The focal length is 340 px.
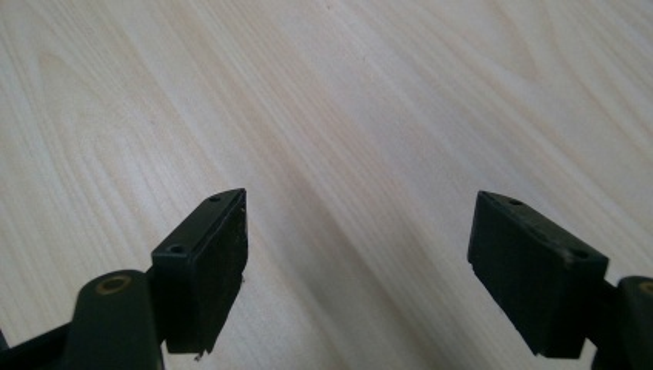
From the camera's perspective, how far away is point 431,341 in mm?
127

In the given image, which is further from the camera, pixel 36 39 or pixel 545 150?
pixel 36 39

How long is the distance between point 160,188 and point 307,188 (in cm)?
6.3

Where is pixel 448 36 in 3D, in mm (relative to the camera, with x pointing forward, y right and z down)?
(147, 54, -66)

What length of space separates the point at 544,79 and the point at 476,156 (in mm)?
46

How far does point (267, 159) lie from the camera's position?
14.2 cm

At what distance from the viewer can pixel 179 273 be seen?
0.210 feet

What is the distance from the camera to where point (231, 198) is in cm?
8.7

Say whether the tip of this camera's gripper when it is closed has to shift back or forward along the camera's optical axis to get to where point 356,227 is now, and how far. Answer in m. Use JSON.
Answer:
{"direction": "forward", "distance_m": 0.023}

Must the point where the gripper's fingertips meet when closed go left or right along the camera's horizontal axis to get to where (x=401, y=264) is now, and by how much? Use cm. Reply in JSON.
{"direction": "right", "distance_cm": 2.1}

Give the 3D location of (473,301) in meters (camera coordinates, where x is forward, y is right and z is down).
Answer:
(0.129, 0.057, 0.045)

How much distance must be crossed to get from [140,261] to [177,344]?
0.271 feet

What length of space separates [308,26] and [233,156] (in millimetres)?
68

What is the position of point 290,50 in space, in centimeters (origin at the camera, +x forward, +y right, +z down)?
(15.0, -1.6, -6.0)

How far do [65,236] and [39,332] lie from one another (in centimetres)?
3.8

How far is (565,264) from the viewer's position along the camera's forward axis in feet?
0.20

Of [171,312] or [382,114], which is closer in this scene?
[171,312]

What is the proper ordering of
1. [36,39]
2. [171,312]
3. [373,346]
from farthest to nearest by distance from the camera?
[36,39]
[373,346]
[171,312]

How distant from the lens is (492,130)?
0.458 feet

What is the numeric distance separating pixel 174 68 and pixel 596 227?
0.625ft

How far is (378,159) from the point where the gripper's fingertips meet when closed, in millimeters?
35

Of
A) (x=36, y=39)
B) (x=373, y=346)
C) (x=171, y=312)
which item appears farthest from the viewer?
(x=36, y=39)

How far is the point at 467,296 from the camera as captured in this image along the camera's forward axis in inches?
5.09

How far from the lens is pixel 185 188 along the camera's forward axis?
0.464 ft

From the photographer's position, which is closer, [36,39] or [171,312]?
[171,312]

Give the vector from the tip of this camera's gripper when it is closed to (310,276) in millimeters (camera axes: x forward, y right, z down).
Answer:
(21, -15, 30)

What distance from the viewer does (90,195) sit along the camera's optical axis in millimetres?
143
